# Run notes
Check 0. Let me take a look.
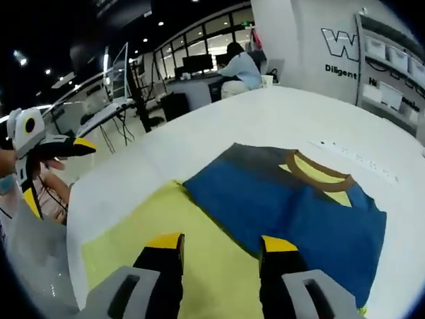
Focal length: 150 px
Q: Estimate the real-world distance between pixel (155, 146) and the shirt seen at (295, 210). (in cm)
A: 37 centimetres
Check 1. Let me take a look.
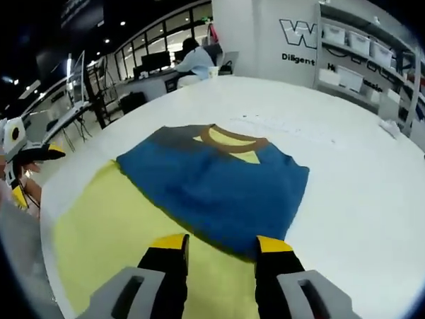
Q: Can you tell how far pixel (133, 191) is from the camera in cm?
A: 21 centimetres
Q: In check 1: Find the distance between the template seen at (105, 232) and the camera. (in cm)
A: 16 centimetres
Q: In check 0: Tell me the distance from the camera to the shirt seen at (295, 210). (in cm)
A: 17 centimetres
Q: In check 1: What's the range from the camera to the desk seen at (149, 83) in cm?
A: 194 centimetres
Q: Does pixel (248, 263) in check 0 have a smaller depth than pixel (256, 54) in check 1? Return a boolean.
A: true
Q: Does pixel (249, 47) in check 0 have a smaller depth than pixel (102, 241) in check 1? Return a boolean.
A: false
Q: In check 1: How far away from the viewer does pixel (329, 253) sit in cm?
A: 10 centimetres
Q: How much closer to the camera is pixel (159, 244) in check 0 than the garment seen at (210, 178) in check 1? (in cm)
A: 12 centimetres
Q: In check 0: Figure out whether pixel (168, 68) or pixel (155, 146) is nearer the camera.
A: pixel (155, 146)
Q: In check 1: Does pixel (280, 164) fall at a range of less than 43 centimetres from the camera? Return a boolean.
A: true
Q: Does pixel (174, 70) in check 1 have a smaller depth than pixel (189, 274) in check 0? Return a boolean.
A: false
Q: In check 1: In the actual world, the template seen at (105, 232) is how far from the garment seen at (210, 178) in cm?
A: 18 centimetres
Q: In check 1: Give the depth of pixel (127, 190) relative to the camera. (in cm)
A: 21 centimetres
